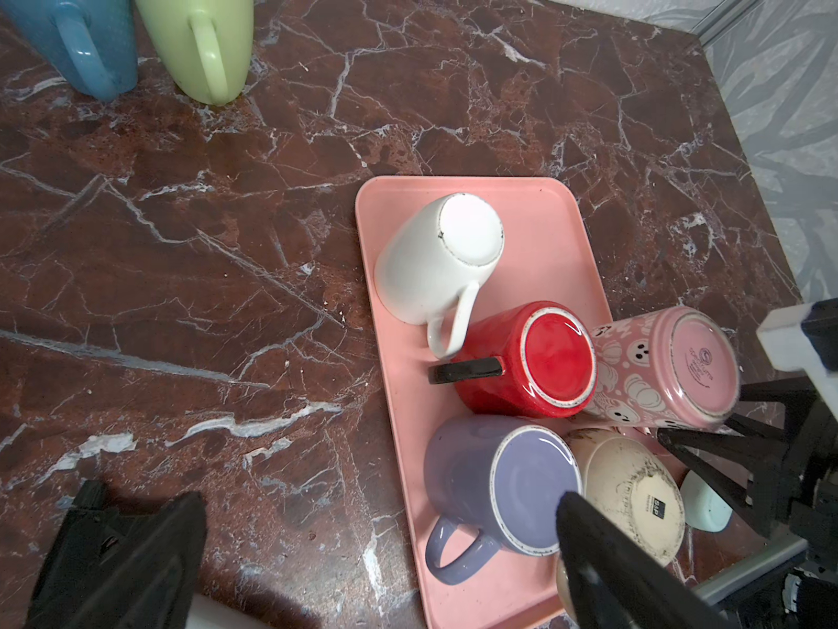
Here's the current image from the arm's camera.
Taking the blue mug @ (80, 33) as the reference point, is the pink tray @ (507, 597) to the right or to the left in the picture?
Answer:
right
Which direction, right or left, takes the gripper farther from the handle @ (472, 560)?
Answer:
left
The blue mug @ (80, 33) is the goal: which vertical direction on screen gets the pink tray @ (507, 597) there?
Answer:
up
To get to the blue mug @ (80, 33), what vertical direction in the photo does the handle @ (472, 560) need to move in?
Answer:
up
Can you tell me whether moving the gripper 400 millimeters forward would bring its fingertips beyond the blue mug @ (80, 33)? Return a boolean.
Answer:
true
